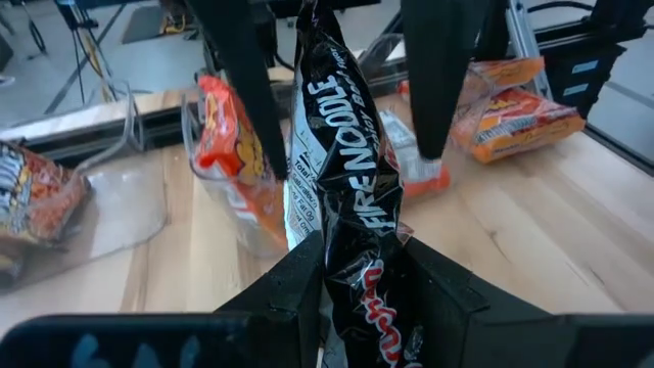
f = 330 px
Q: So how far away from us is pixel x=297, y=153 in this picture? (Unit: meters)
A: 0.104 meters
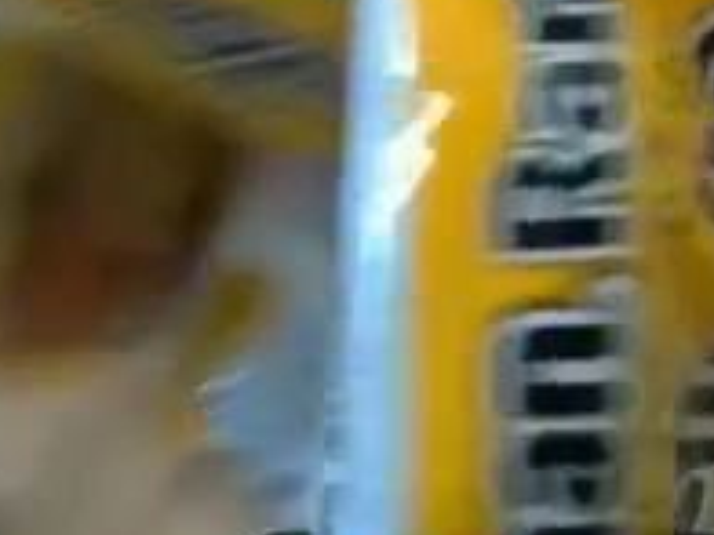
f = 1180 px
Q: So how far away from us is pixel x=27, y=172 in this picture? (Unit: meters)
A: 0.194 meters
